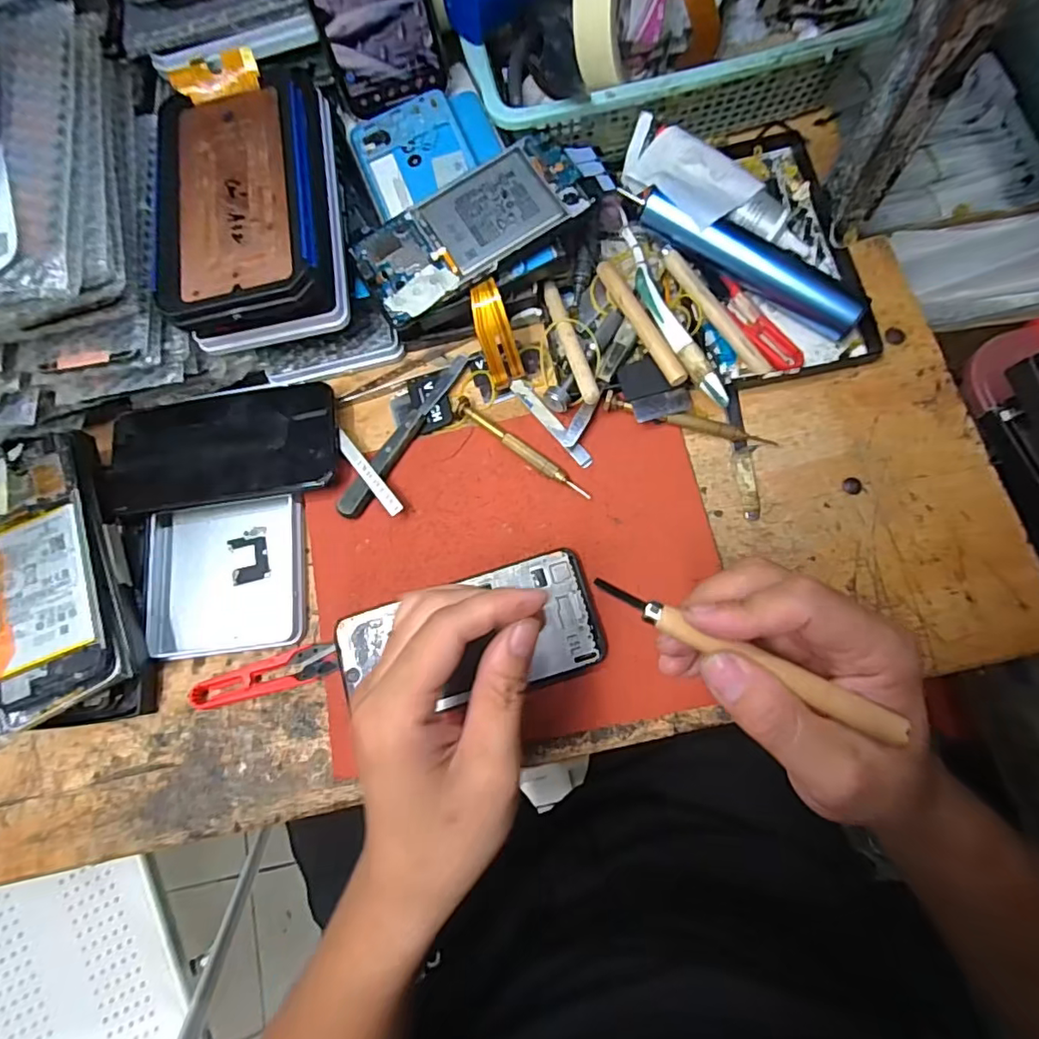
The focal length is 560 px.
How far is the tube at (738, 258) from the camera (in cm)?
36.7
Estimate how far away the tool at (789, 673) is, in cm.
22.4
